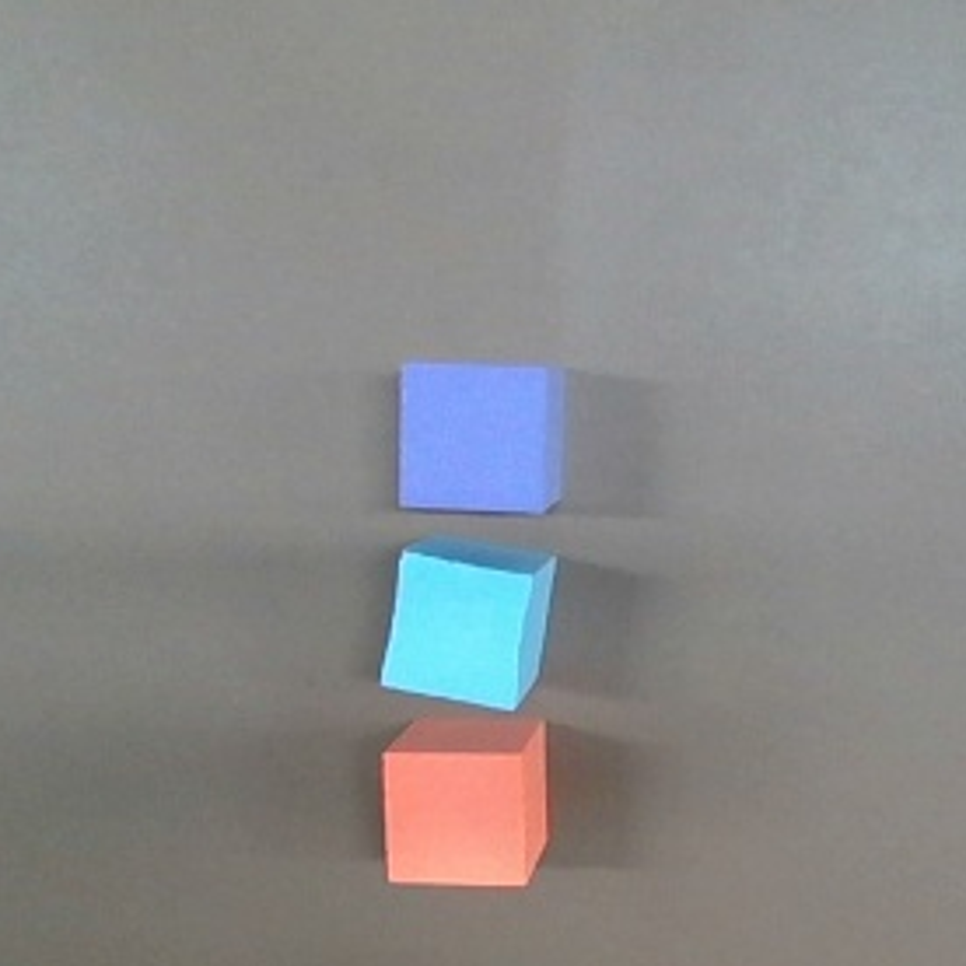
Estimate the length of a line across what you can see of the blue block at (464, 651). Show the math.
Real size ≈ 6.7 cm
Edge pixels: (456, 706), (479, 553)
Apparent size = √((479 - 456)² + (706 - 553)²) = 155 px
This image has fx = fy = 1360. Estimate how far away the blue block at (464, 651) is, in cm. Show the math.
Depth = focal length · real size / apparent size = 1360 · 6.7 / 155 = 58.8 cm
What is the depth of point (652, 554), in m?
0.63
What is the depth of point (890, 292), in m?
0.59
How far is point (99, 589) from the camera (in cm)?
64.9
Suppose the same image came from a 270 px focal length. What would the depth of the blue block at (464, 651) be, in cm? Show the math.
Depth = focal length · real size / apparent size = 270 · 6.7 / 155 = 11.7 cm
